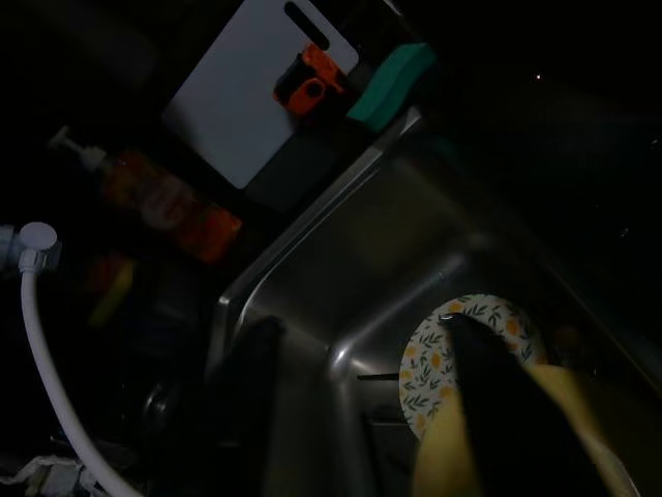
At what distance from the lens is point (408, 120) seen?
19.70 inches

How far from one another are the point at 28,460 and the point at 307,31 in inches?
26.17

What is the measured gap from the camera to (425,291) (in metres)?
0.60

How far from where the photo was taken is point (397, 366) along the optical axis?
593 mm

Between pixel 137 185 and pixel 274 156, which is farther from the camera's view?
pixel 274 156

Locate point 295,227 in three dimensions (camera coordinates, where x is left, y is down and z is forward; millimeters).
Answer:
(52, -29, 582)

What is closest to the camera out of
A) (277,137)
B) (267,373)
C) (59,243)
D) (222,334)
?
(267,373)

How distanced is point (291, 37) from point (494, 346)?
0.71 m

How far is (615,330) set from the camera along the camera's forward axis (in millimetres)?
203

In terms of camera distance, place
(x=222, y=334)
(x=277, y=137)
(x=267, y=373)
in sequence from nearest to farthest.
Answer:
(x=267, y=373), (x=222, y=334), (x=277, y=137)

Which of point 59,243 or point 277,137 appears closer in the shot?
point 59,243

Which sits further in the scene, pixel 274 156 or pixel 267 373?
pixel 274 156

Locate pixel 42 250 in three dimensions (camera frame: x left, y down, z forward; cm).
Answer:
(26.7, 0.1, 38.6)

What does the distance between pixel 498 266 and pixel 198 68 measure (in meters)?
0.57

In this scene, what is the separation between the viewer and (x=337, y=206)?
553 millimetres

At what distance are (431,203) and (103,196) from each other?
439 millimetres

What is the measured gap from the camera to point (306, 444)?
1.743ft

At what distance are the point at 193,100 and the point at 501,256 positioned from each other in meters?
0.56

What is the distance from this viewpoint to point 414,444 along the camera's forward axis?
1.674 ft

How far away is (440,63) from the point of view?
472mm

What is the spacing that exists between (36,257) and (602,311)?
0.44 m

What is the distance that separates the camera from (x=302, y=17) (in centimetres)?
67.4

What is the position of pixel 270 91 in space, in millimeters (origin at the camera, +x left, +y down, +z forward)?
(107, -269, 721)
